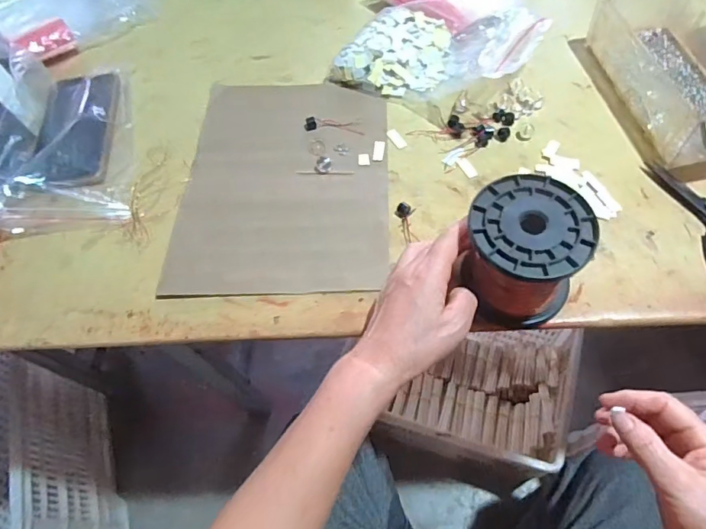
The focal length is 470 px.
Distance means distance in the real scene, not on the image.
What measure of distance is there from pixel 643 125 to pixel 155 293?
528mm

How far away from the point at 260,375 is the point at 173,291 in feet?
2.537

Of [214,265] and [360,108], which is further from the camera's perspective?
[360,108]

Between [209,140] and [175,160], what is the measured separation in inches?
1.63

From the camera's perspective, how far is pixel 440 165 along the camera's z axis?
493mm

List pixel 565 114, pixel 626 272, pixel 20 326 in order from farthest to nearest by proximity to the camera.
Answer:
pixel 565 114
pixel 20 326
pixel 626 272

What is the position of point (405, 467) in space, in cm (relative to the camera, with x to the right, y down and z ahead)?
(12.0, 45.0, 103.0)

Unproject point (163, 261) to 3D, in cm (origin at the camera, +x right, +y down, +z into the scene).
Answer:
(-17.1, -0.2, 46.5)

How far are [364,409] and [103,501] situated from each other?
0.931m

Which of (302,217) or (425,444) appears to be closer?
(302,217)

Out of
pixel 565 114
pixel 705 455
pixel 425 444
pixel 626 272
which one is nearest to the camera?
pixel 705 455

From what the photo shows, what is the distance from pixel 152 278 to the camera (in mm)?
461

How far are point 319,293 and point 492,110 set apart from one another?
290 millimetres

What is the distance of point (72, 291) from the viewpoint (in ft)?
1.528

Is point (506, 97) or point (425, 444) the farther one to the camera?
point (425, 444)

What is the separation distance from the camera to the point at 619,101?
1.663ft

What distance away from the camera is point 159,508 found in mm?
1067

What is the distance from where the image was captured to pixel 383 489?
658 millimetres

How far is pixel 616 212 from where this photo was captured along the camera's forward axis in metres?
0.439

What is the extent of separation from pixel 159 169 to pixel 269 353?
731 mm

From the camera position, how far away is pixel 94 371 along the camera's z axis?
3.460ft

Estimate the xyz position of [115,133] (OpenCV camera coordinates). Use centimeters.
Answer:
(-25.2, -14.0, 55.3)

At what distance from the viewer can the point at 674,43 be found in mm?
550
